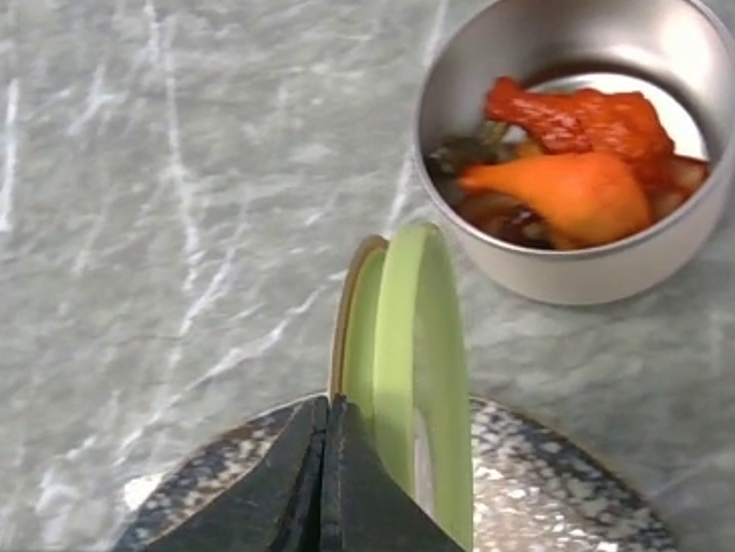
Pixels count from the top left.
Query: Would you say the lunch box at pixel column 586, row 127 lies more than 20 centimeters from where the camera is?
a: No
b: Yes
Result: b: Yes
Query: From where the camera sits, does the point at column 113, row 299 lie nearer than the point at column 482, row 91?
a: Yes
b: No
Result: b: No
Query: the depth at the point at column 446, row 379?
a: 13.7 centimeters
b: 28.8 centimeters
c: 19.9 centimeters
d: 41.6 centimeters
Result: c: 19.9 centimeters
